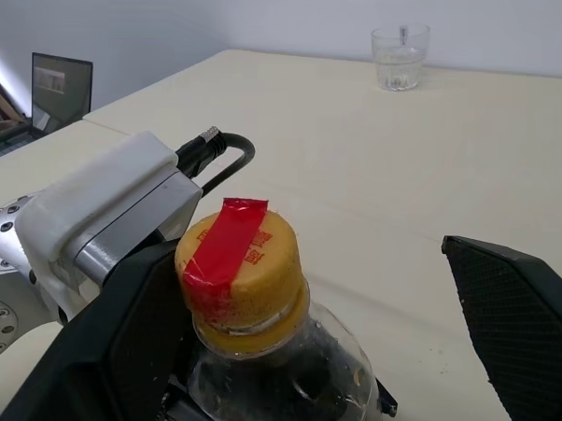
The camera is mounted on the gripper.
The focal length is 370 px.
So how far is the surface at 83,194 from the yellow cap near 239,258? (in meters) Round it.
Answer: My estimate is 0.05 meters.
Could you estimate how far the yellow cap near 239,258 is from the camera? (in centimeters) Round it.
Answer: It's about 8 centimeters away.
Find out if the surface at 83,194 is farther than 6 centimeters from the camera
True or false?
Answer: True.
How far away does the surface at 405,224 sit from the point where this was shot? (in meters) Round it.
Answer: Roughly 0.33 meters from the viewpoint.
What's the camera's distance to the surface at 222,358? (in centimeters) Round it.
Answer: It's 10 centimeters away.
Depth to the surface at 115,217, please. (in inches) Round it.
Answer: The surface at 115,217 sits about 4 inches away.
